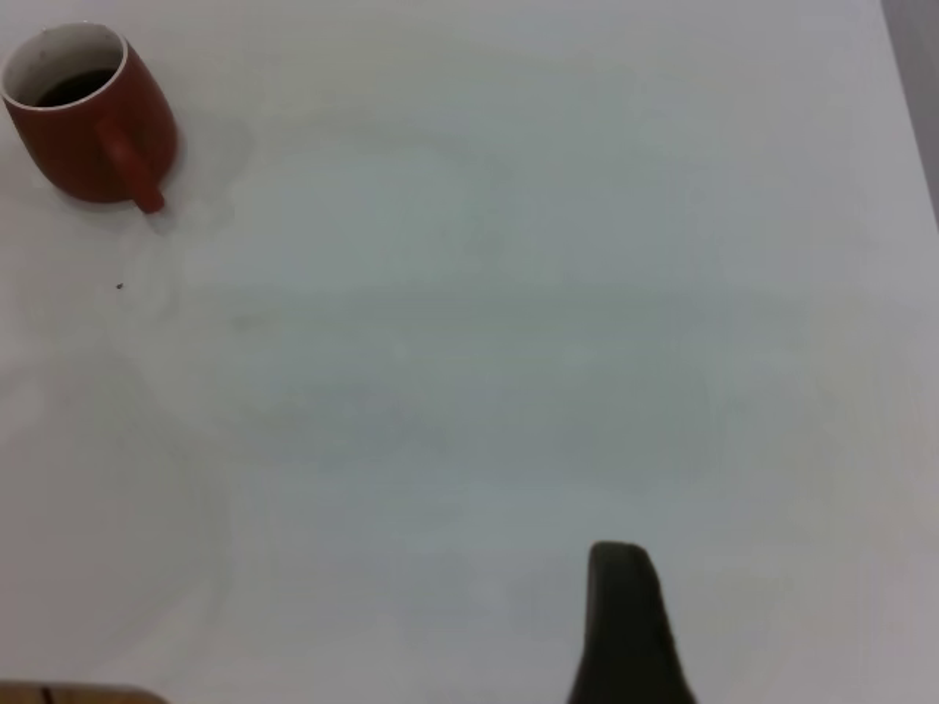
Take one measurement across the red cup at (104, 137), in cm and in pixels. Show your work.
True size ~ 12.7 cm
Edge pixels: (42, 33), (149, 211)
Apparent size = sqrt((149 - 42)**2 + (211 - 33)**2) = 208 px
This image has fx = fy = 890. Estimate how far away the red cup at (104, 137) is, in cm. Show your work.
Depth = focal length * true size / apparent size = 890 * 12.7 / 208 = 54.3 cm
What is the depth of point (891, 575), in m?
0.47
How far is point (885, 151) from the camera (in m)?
0.61
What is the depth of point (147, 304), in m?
0.57
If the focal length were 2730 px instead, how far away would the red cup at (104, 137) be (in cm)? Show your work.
Depth = focal length * true size / apparent size = 2730 * 12.7 / 208 = 166.7 cm
